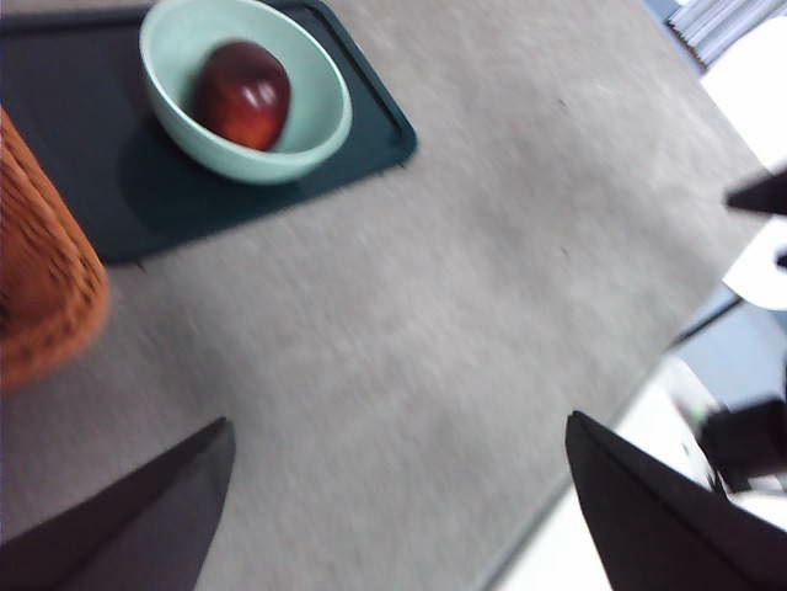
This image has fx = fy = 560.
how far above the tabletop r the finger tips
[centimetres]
19.7

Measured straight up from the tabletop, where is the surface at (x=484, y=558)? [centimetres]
0.0

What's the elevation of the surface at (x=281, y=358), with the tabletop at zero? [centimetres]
0.0

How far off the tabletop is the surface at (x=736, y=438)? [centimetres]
4.2

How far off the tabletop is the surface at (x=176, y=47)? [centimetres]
3.4

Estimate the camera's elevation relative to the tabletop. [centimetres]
30.4

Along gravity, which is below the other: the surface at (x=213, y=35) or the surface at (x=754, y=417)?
surface at (x=213, y=35)

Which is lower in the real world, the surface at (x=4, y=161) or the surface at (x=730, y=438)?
surface at (x=730, y=438)

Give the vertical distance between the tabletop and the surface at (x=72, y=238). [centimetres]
6.5

